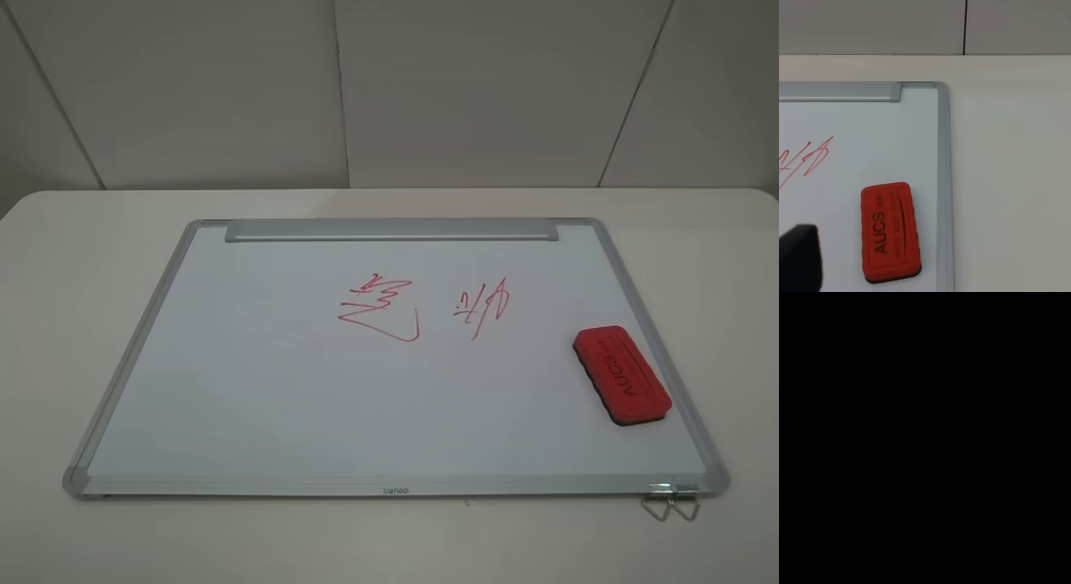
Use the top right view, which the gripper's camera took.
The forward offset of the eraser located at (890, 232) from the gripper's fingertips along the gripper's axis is 0.22 meters.
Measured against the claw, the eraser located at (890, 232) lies left.
